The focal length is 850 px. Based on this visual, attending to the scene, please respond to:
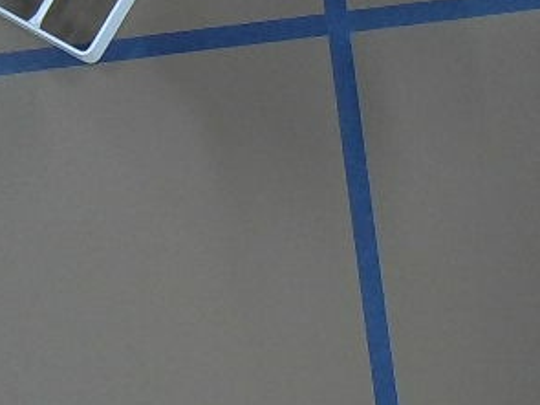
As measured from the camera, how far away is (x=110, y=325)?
1.249 ft

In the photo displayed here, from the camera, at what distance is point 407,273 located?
1.239ft

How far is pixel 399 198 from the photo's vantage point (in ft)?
1.251

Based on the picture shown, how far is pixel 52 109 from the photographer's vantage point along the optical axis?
15.45 inches

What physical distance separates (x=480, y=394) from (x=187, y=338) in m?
0.133

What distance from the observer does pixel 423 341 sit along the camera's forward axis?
0.374 metres

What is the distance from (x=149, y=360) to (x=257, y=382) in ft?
0.161

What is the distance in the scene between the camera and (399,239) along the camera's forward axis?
0.379 m

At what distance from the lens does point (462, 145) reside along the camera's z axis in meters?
0.383

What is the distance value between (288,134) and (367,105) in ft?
0.124

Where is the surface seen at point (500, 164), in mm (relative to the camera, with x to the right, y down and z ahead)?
(104, -17, 381)

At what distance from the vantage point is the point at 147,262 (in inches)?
15.08

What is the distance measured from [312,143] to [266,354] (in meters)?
0.097

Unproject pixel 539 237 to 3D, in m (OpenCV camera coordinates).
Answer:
(0.121, 0.015, 0.377)

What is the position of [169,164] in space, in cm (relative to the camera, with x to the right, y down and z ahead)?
(-4.5, -1.7, 38.7)

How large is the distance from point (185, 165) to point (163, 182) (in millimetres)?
12

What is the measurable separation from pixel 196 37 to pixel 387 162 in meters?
0.103

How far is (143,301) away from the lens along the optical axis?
38.1cm
